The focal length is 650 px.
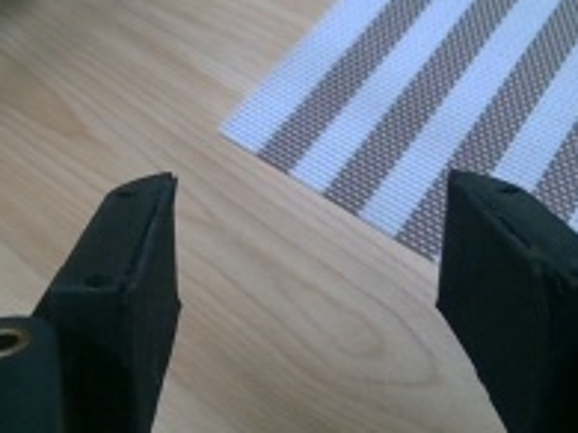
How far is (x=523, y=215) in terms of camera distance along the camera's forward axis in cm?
8.8

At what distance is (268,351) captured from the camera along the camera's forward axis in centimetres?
15.5

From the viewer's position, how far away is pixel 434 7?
0.205 m

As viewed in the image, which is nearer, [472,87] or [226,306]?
[226,306]

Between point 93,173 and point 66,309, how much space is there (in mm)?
118

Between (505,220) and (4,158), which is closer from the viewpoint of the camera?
(505,220)

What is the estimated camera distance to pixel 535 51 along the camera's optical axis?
19.5 cm

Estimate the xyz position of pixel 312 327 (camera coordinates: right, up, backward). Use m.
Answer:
(0.005, -0.027, -0.158)

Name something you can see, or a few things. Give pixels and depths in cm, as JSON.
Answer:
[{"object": "striped placemat", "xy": [576, 75], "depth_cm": 19.0}]

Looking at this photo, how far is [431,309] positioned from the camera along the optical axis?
0.159m

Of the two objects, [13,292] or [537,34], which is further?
[537,34]

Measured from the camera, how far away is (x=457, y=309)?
10.1 centimetres

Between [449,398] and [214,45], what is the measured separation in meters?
0.124

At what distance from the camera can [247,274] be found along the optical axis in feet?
0.542

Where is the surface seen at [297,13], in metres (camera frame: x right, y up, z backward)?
(0.003, 0.066, -0.207)

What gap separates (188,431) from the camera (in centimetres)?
14.8

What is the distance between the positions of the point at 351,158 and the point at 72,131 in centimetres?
8.3

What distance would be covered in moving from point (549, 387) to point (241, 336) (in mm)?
91
